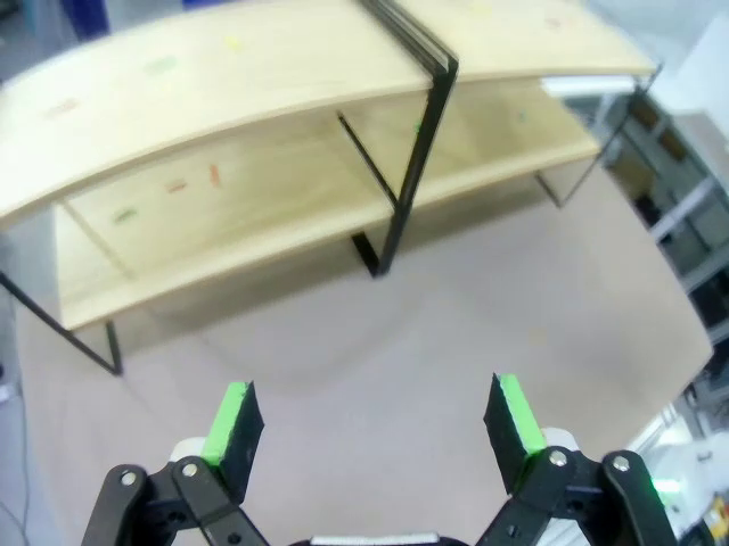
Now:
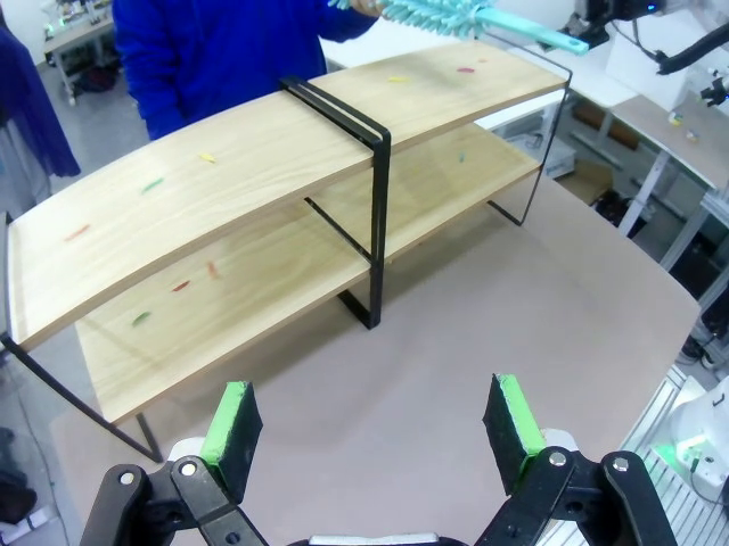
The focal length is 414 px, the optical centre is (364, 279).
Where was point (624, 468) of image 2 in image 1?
on the gripper
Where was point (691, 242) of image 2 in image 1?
[713, 276]
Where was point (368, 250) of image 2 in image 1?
[395, 193]
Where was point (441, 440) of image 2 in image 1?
[424, 419]
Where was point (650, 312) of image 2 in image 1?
[668, 338]
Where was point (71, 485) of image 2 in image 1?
[24, 382]
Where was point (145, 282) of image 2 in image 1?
[139, 176]
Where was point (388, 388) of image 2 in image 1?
[381, 347]
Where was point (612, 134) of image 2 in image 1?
[662, 141]
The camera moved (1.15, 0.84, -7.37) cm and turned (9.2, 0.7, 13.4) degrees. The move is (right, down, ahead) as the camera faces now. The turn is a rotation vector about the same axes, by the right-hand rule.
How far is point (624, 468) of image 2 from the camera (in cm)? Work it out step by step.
Match in image 1: it moves with the camera, so can't triangulate
Estimated depth ≈ 8.2 cm
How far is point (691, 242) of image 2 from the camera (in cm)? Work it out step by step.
Match in image 1: (713, 276)
Lens distortion: too large to triangulate
Estimated depth ≈ 181.9 cm
